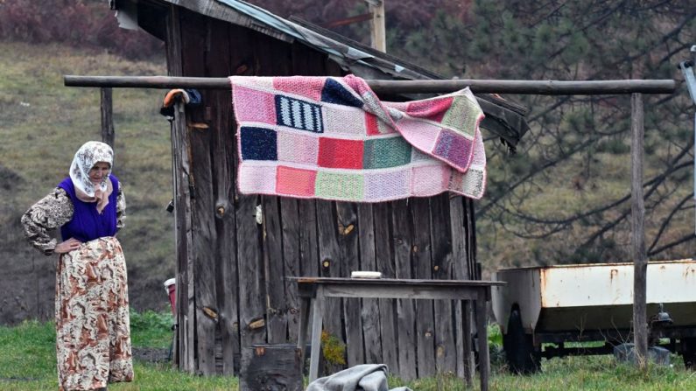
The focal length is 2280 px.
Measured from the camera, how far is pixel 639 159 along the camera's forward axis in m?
17.3

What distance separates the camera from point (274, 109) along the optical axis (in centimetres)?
1672

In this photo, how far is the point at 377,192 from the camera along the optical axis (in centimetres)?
1720

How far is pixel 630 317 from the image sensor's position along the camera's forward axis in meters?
21.0

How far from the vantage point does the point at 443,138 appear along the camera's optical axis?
17187 millimetres

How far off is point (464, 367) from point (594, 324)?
9.08 ft

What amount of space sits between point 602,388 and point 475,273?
4256 millimetres

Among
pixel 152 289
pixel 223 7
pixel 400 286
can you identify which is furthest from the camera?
pixel 152 289

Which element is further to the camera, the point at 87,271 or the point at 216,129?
the point at 216,129

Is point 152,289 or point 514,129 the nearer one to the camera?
point 514,129

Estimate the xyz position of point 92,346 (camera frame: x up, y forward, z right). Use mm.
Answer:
(-1029, 15516, -1736)

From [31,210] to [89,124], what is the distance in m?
38.4

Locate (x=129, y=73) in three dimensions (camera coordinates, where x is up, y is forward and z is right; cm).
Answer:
(313, 5872, -563)

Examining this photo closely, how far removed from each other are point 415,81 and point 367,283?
2.24m

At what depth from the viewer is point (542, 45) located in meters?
35.1

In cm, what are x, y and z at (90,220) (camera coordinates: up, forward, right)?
(-17, 1568, -177)

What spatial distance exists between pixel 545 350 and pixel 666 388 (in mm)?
6531

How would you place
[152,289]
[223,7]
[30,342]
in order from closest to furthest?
[223,7] → [30,342] → [152,289]

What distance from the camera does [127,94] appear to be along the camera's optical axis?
59.4 metres

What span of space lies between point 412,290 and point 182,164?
5.16 metres

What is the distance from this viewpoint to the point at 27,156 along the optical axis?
49250 millimetres

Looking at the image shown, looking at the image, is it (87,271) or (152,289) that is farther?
(152,289)

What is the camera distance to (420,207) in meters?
20.0
